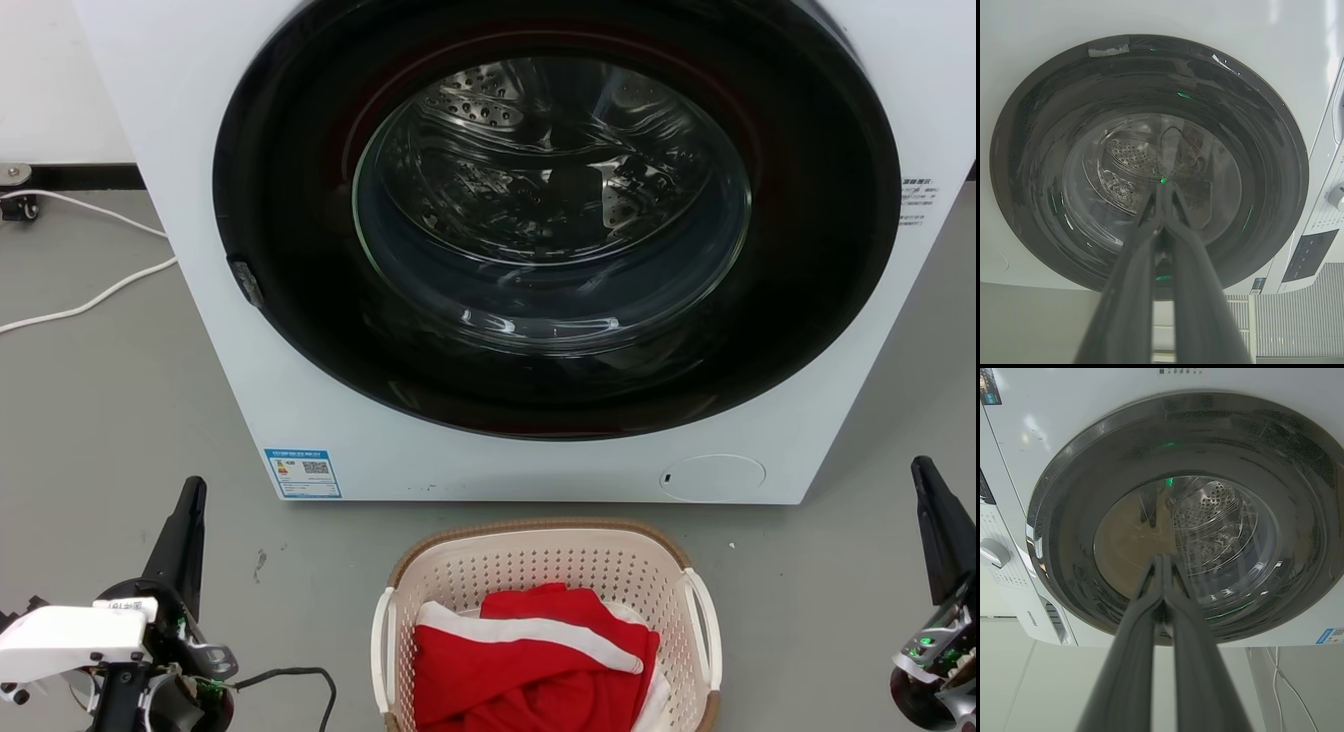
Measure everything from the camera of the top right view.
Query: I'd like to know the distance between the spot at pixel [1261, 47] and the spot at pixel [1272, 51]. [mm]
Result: Just about 15 mm.
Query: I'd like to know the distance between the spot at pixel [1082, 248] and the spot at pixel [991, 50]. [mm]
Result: Just about 349 mm.
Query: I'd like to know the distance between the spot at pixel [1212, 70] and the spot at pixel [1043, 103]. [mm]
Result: Just about 223 mm.
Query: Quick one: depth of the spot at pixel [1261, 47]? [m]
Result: Somewhere near 0.283 m.
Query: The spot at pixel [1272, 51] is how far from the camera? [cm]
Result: Estimated at 28.5 cm.
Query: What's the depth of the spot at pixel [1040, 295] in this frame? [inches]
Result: Roughly 35.4 in.
